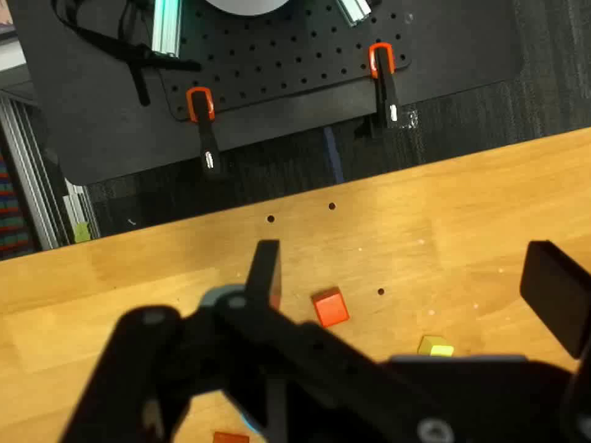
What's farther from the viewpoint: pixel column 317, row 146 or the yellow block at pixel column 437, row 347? Pixel column 317, row 146
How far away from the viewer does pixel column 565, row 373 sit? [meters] Approximately 0.088m
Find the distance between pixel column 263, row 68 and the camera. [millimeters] Approximately 560mm
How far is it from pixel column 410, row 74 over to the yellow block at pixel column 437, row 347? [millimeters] Approximately 359mm
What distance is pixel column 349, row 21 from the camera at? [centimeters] Approximately 55.8cm
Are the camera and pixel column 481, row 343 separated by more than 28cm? Yep
